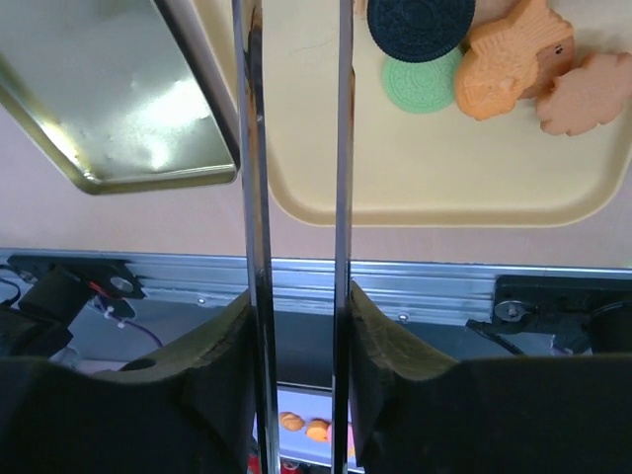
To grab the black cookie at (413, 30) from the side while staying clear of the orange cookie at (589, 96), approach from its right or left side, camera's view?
left
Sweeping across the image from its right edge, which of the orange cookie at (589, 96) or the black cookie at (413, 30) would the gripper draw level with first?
the orange cookie
